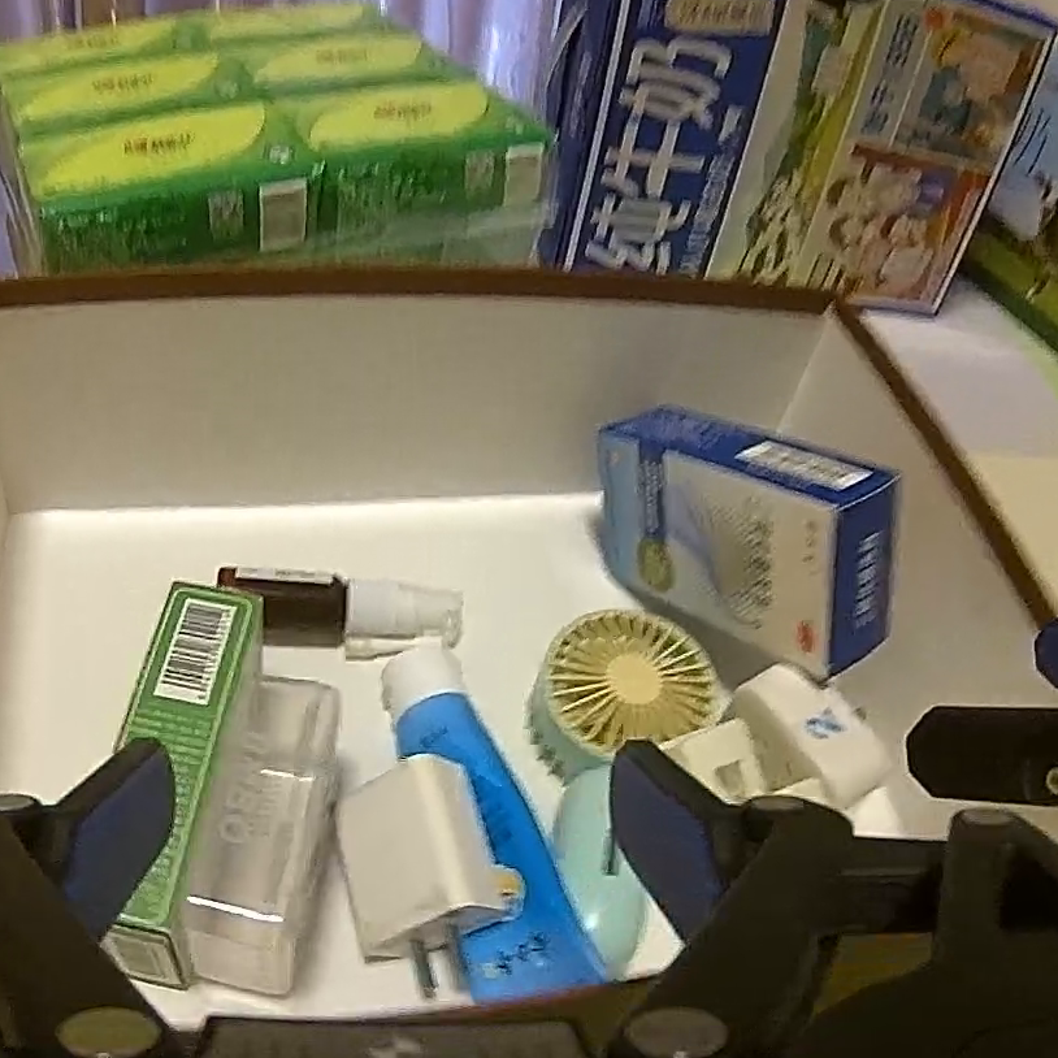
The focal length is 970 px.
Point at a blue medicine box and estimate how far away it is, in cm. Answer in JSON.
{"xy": [755, 527], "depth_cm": 31.2}
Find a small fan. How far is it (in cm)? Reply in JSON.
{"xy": [620, 688], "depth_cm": 32.3}
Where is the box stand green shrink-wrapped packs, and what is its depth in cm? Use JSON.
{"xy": [263, 150], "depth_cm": 43.4}
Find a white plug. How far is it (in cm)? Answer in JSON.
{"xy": [419, 853], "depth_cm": 27.1}
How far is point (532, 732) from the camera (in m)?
0.34
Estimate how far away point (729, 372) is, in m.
0.39
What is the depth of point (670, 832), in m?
0.11
